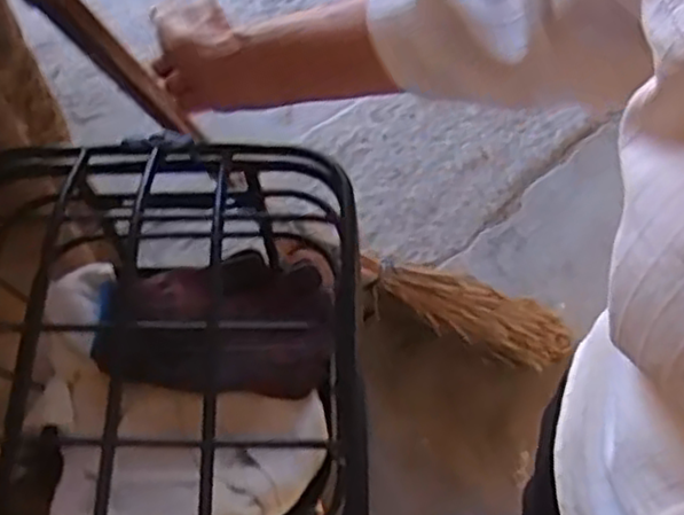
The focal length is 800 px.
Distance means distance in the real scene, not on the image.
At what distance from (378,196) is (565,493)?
915 mm

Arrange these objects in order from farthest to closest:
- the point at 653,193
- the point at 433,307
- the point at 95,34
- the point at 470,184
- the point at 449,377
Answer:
the point at 470,184 > the point at 449,377 > the point at 433,307 > the point at 95,34 > the point at 653,193

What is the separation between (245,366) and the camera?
2.288 ft

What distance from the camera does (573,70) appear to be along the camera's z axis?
41.6cm

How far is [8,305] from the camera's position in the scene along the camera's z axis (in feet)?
2.231

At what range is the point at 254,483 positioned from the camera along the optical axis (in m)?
0.643

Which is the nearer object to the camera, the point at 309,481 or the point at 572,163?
the point at 309,481

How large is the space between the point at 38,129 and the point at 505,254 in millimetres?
831

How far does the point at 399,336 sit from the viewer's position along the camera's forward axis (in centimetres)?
130.9

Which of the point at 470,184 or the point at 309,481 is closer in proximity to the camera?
the point at 309,481

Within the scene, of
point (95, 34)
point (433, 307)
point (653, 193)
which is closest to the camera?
point (653, 193)

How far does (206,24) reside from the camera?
1.820ft

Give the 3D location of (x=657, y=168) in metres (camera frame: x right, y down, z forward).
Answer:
(0.111, -0.031, 0.280)

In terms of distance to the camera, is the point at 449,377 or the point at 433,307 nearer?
the point at 433,307

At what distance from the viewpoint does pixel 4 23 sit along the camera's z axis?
645 millimetres

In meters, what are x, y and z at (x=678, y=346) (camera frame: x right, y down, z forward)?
(0.113, 0.030, 0.267)

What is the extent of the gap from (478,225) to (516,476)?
0.431 meters

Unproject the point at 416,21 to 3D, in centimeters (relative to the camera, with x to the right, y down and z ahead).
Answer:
(4.4, -14.0, 47.5)

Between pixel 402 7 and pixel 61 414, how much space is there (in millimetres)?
435

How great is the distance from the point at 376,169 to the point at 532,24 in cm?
99.2

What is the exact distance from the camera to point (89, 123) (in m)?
1.519

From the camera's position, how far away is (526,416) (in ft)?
4.104

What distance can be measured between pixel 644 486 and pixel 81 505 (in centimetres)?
47.6
